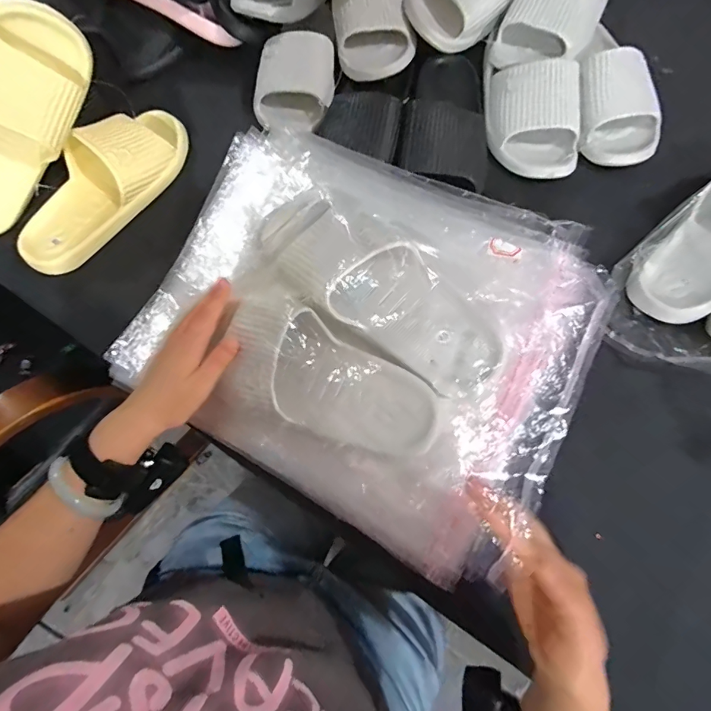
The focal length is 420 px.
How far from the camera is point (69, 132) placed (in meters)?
0.488

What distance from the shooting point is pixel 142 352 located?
440 millimetres

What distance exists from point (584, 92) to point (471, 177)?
190mm

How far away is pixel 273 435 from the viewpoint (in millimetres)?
394

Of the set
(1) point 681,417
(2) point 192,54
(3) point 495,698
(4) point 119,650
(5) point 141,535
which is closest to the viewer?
(4) point 119,650

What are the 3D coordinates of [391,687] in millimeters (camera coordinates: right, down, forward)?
(42, 379, 476)

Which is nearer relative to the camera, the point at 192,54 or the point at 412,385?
the point at 412,385

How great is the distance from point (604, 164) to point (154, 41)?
2.155ft

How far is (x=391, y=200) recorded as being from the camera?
1.523 feet

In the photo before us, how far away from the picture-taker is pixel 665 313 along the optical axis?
45.2 centimetres

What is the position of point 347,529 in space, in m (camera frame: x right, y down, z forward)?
(-0.012, 0.271, 0.647)

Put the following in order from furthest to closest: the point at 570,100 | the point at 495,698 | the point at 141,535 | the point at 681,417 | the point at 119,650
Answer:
the point at 141,535 → the point at 570,100 → the point at 681,417 → the point at 495,698 → the point at 119,650

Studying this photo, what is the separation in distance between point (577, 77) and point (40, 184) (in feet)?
2.240

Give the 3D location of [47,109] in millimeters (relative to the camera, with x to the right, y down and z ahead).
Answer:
(-348, -278, 471)

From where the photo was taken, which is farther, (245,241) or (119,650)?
(245,241)

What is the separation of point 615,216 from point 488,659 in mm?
757

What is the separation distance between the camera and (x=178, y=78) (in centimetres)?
63.4

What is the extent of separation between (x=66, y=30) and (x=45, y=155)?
134mm

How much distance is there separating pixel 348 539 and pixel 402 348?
1.289 ft

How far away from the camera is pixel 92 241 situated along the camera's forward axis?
50.8cm

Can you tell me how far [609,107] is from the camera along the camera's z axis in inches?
20.75

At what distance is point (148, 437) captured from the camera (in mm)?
382

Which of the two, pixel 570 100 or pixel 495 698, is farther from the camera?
pixel 570 100
